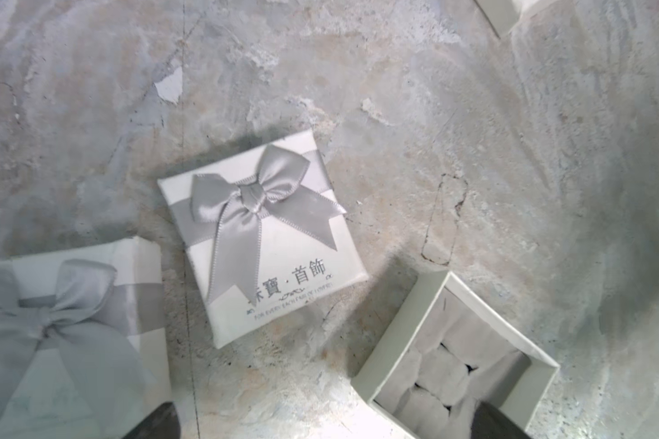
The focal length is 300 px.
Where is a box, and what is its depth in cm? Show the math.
Position in the image: (302, 269)
Edge pixels: (237, 154), (291, 311)
Span in the image = √((291 − 237)² + (311 − 154)²) = 166 px
True span ≈ 7.0 cm
Depth = focal length × true span / span in the image = 300 × 7.0 / 166 = 12.7 cm
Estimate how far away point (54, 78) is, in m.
0.169
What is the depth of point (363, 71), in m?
0.196
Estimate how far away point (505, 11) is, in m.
0.205
